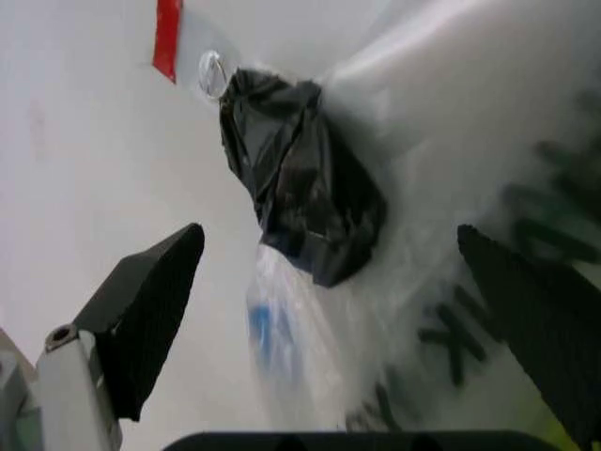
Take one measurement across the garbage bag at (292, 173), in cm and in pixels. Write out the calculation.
Real span ~ 6.1 cm
Edge pixels: (252, 197), (344, 144)
Span in the image = sqrt((344 - 252)**2 + (197 - 144)**2) = 106 px
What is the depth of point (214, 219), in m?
0.266
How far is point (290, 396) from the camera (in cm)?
24.0
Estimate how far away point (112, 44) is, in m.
0.259
